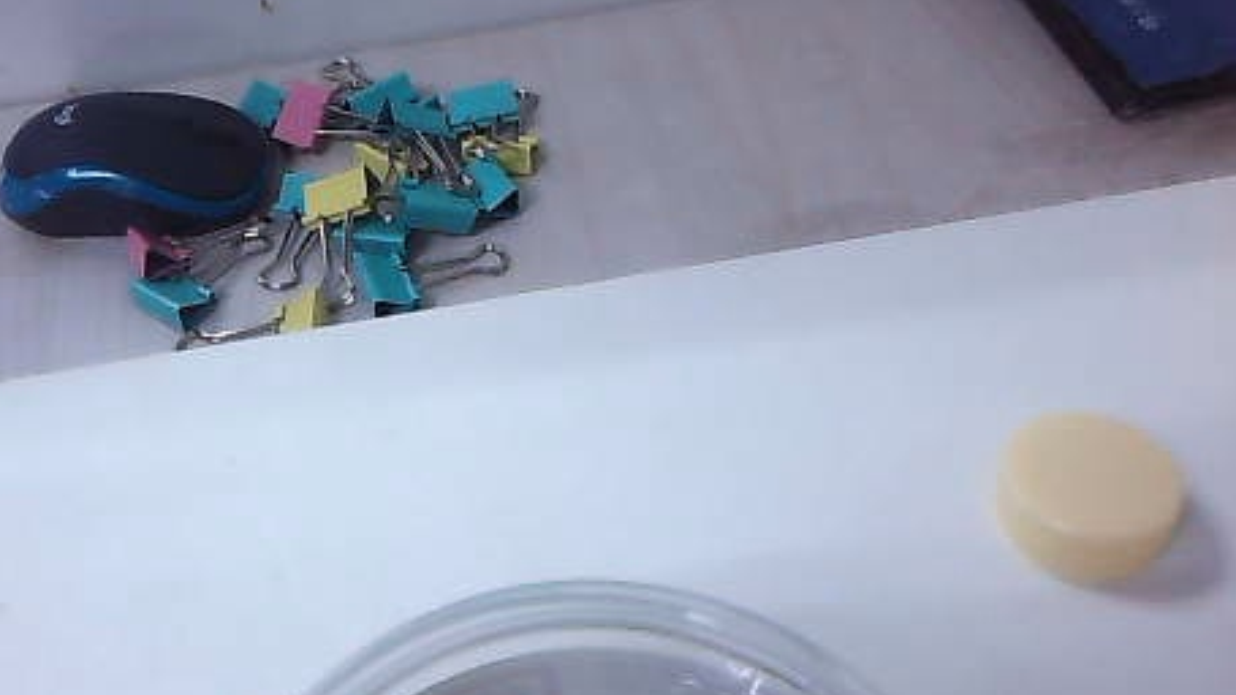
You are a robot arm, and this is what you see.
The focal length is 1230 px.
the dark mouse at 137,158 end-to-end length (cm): 10
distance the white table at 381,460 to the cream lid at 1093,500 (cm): 14
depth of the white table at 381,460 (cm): 28
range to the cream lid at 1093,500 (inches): 9
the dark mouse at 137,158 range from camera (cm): 43
